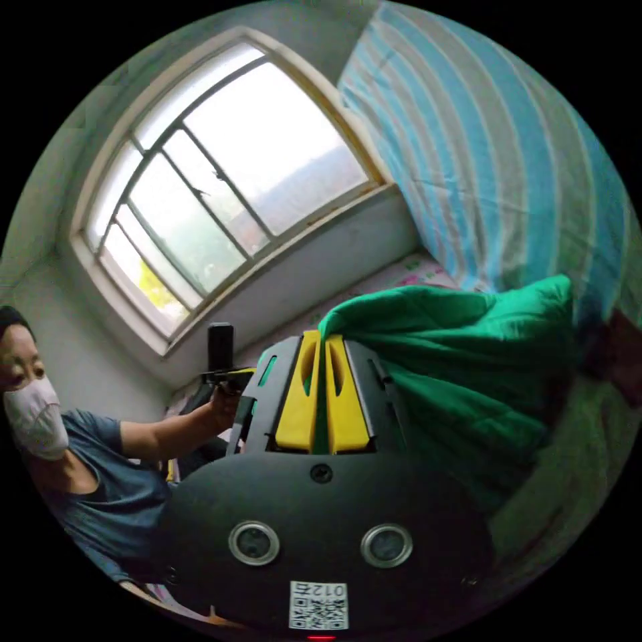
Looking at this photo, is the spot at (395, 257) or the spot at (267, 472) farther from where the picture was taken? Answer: The spot at (395, 257).
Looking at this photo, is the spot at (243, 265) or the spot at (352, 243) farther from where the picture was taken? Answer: The spot at (243, 265).
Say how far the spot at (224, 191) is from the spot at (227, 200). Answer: 5.3 centimeters.
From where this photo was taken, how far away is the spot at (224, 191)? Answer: 78.0 centimeters.
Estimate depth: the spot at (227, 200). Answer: 81.1 centimeters.
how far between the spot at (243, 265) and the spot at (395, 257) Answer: 86.8 centimeters.
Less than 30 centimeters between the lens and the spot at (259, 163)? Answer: No.
